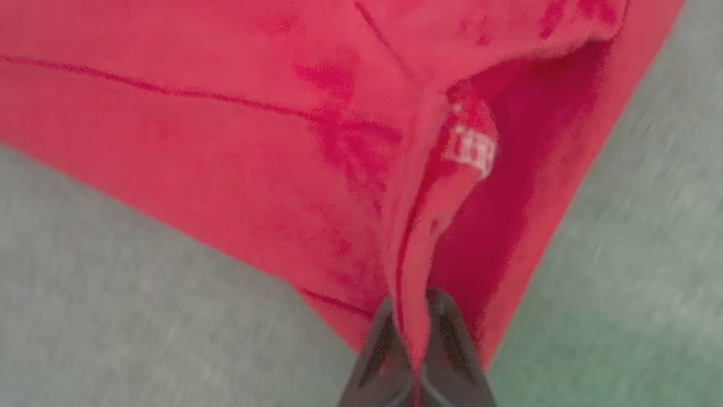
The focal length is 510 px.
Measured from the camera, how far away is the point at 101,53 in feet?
0.412

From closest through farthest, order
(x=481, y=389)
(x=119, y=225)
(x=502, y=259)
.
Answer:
1. (x=481, y=389)
2. (x=502, y=259)
3. (x=119, y=225)

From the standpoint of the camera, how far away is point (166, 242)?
0.412 feet

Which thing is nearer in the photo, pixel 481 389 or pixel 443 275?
pixel 481 389

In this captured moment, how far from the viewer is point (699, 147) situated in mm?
110

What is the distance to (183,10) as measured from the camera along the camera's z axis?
12.4 centimetres

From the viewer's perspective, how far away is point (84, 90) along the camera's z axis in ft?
0.412

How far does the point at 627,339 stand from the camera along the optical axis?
4.17 inches

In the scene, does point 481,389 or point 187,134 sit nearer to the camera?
point 481,389

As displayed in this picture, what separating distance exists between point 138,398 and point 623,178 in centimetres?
12.5

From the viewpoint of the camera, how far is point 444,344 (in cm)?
8.3

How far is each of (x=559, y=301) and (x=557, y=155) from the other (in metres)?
0.032

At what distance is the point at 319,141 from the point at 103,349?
2.90 inches

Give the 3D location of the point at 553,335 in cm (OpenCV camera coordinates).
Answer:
(4.2, 2.9, 10.8)

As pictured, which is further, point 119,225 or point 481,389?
point 119,225

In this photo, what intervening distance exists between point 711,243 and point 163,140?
12.6 centimetres

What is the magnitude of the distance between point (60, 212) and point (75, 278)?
0.67 inches

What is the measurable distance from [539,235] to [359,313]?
1.61 inches

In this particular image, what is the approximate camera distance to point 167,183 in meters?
0.120

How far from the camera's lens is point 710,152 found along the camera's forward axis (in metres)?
0.110

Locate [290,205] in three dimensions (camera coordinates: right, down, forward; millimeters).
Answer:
(-15, 0, 113)

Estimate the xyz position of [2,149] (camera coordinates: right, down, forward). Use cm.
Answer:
(-9.1, -1.4, 13.6)

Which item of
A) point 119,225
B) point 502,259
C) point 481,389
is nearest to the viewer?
point 481,389
